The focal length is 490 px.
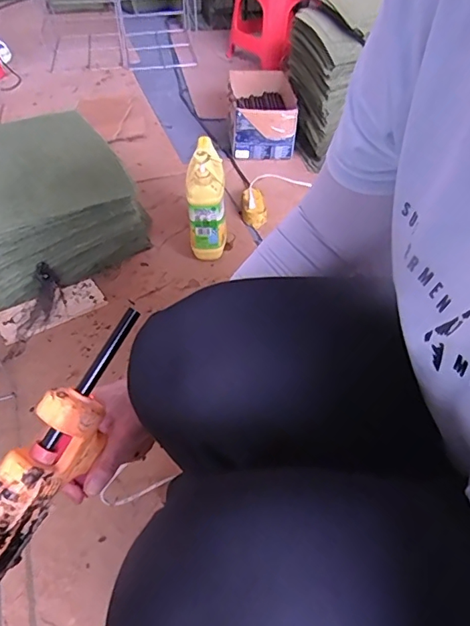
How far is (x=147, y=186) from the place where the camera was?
125.4 cm

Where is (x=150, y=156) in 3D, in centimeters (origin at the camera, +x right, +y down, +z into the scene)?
(-23.5, -43.7, 136.1)

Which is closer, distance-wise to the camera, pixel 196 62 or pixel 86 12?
pixel 196 62

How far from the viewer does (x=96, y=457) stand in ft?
1.328

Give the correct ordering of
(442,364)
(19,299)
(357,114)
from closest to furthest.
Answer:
1. (442,364)
2. (357,114)
3. (19,299)

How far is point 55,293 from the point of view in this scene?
0.877m

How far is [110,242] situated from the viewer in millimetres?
1021

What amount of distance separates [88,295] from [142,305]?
0.361ft

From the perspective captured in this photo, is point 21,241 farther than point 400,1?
Yes

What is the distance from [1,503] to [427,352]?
0.302m

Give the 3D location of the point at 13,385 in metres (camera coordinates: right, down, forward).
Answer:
(-0.372, 0.122, 0.818)

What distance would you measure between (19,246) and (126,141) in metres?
0.661

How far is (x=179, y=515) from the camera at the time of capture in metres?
0.213

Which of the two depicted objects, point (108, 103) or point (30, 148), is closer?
point (30, 148)

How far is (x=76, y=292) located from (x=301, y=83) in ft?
2.775

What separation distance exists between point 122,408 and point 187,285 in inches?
24.14

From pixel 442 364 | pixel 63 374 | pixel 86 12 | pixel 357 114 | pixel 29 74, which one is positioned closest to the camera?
pixel 442 364

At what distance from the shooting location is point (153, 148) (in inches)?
54.75

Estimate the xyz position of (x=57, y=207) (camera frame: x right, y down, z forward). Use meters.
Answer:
(-0.319, -0.189, 0.873)

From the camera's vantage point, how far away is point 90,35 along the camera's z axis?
1985 millimetres

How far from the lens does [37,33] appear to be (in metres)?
1.900

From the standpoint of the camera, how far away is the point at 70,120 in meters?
1.003

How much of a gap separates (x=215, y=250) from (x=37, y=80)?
118.9cm
